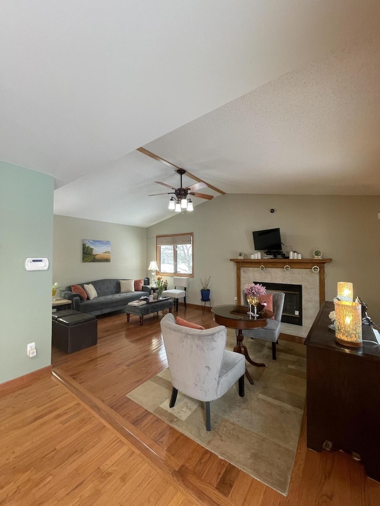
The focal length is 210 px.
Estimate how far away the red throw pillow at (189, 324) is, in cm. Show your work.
Endpoints: (175, 318), (204, 329)
Physical size ≈ 30.1 cm
Size in pixels = √((204 - 175)² + (329 - 318)²) = 31 px
Distance = focal length × physical size / size in pixels = 210 × 30.1 / 31 = 203.9 cm
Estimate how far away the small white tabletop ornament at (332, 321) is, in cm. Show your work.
Endpoints: (331, 310), (331, 330)
Physical size ≈ 16.9 cm
Size in pixels = 330 - 310 = 20 px
Distance = focal length × physical size / size in pixels = 210 × 16.9 / 20 = 177.4 cm
